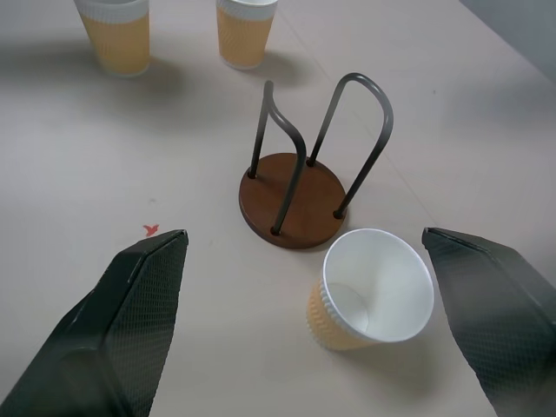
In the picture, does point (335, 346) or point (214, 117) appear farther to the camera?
point (214, 117)

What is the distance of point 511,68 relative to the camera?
0.54m

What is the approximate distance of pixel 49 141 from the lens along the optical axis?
31.3 centimetres

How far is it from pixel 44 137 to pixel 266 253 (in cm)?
23.1

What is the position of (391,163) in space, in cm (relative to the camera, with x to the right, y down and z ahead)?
(12.9, -4.8, 37.3)

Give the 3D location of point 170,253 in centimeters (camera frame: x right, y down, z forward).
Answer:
(-2.6, 1.2, 8.8)

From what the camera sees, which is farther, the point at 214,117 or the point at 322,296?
the point at 214,117

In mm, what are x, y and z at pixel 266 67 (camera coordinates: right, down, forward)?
(-9, -175, 424)

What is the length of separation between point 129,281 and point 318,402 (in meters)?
0.22

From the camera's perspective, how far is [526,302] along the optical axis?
6.5 centimetres

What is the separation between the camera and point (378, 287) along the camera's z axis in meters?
0.26

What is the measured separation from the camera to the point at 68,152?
30.9 centimetres

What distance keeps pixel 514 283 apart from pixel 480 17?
2.394ft

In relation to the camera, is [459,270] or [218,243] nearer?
[459,270]

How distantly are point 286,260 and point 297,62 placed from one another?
0.904 ft

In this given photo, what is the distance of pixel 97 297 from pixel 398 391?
25.7cm

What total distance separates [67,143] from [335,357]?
29.9cm

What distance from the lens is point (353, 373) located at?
0.26 m

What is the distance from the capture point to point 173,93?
1.225 ft

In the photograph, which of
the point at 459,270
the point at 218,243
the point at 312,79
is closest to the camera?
the point at 459,270

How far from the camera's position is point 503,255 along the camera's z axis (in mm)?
75

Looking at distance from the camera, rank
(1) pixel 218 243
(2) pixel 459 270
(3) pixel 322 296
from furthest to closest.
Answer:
1. (1) pixel 218 243
2. (3) pixel 322 296
3. (2) pixel 459 270

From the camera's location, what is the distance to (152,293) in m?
0.08
